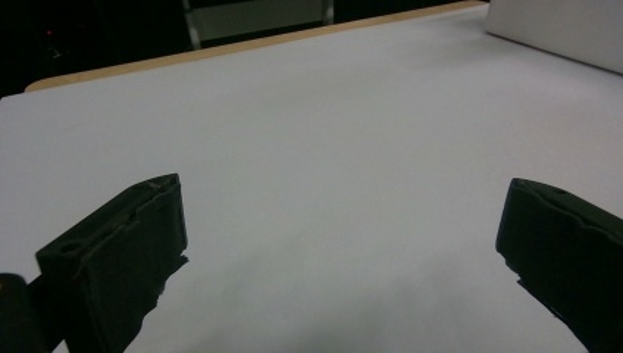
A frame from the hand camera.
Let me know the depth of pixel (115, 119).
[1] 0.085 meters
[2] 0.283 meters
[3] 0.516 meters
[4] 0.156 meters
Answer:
2
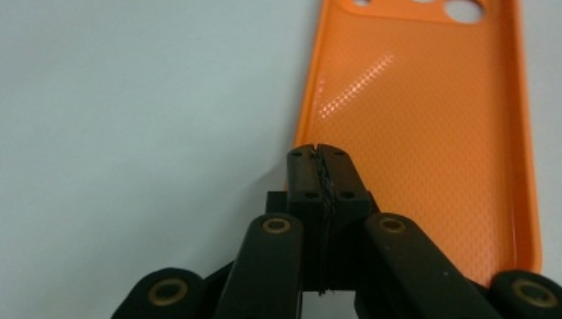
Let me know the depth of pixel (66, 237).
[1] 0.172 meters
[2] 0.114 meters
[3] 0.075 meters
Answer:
2
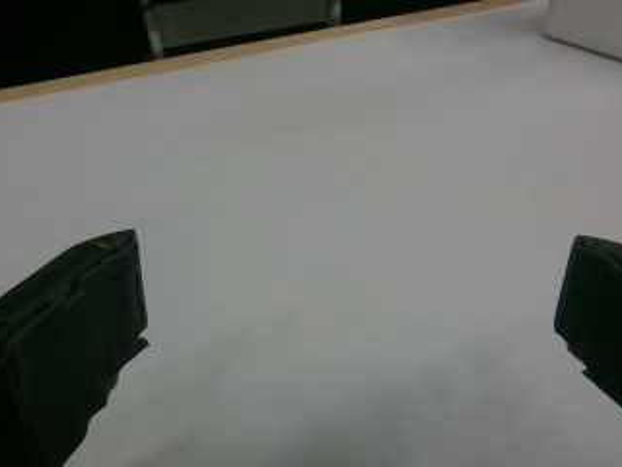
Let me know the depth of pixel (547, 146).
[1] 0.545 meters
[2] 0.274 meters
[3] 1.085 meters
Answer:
2
